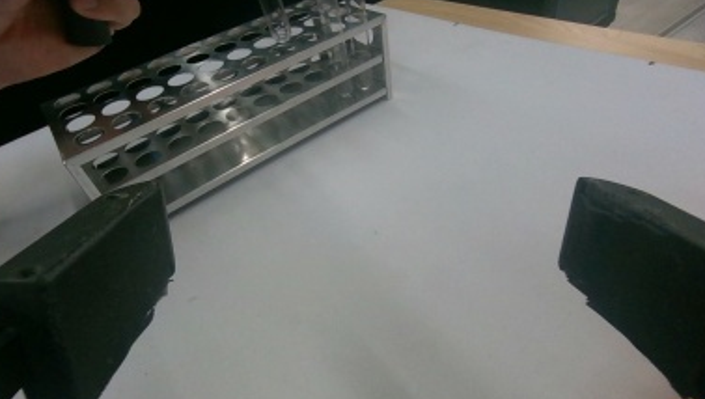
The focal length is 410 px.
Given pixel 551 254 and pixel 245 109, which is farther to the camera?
pixel 245 109

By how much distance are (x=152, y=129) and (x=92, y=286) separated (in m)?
0.20

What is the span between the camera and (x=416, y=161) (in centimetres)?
29.1

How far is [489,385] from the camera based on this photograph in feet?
0.57

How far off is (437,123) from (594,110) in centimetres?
11.3

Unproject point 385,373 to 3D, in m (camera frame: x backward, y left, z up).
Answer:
(-0.183, -0.014, -0.078)

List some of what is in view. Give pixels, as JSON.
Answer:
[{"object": "open glass tubes", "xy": [319, 2]}]

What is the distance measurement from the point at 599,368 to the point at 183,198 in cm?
25.4

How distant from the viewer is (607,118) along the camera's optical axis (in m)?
0.30

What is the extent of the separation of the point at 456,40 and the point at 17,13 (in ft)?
1.22

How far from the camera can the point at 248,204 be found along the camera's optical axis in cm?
28.2

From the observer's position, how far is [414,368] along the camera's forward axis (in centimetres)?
18.3

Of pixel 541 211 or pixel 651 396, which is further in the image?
pixel 541 211

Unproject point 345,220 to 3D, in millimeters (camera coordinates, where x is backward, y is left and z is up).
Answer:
(-257, 4, -14)

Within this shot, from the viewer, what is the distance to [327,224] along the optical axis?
0.26 metres

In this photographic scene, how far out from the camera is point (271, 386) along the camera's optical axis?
0.609 feet

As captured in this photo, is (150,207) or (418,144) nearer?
(150,207)

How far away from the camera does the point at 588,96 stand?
321 mm
